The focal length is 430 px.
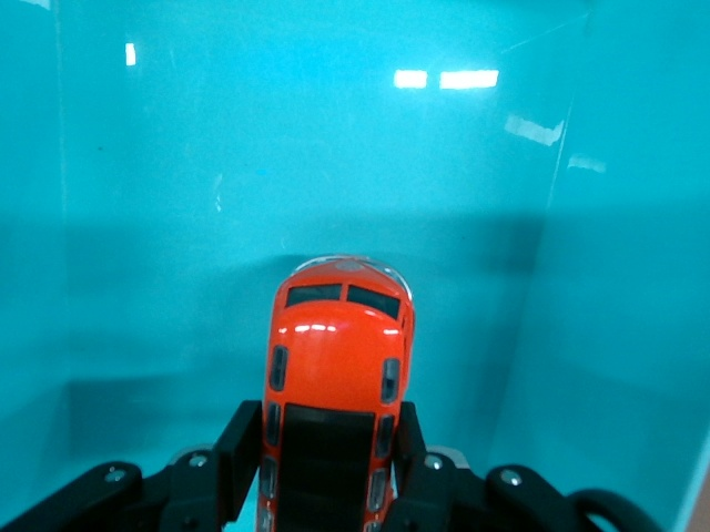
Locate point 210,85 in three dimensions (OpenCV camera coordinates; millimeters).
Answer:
(-59, -72, 170)

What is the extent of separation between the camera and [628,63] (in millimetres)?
169

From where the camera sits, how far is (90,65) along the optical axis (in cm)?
16.1

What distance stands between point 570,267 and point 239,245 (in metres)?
0.147

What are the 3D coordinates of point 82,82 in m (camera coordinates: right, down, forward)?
(-0.104, -0.070, 0.161)

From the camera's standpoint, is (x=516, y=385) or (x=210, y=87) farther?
(x=516, y=385)

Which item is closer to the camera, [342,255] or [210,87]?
[210,87]

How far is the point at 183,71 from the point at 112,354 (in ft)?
0.411

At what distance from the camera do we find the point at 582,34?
19.2 centimetres

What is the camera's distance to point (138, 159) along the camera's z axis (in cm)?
17.2

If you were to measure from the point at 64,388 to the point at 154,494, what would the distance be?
0.113 m

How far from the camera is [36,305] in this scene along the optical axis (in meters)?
0.164

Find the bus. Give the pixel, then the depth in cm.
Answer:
(336,381), 12.4 cm

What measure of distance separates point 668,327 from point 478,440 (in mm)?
128

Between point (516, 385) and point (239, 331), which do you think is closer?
point (239, 331)

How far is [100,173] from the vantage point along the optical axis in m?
0.171

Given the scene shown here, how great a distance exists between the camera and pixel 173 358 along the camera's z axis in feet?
0.644

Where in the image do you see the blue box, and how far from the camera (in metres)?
(332,145), 0.185 metres

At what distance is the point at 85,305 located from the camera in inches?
7.21
